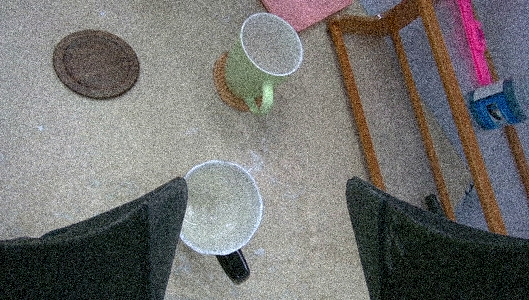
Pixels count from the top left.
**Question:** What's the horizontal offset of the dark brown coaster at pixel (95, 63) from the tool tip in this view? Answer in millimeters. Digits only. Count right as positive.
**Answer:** -210

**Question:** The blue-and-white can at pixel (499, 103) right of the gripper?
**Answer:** Yes.

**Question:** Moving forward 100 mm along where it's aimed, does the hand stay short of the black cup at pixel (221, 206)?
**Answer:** No.

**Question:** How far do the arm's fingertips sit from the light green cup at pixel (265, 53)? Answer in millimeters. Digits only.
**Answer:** 263

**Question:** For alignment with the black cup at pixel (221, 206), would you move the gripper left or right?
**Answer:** left

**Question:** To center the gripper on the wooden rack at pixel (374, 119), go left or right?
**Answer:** right

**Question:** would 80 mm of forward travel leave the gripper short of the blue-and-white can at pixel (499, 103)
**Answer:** Yes.

